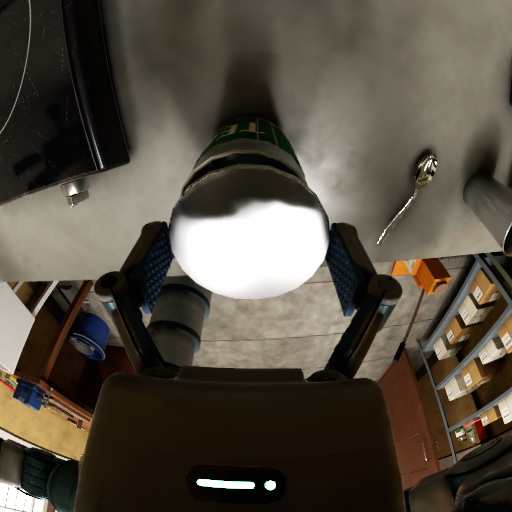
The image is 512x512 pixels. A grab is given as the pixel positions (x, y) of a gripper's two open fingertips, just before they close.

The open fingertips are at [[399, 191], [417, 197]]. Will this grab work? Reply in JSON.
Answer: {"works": true}

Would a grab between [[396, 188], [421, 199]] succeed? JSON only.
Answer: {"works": true}

